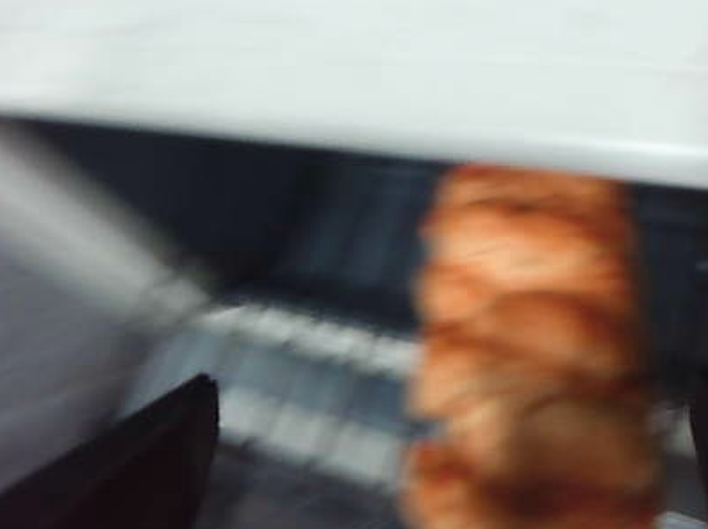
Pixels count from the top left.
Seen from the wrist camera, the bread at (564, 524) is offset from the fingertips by 2.0 cm right.
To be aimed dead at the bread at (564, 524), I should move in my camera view down.
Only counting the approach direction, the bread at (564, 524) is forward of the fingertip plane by 1.5 cm.
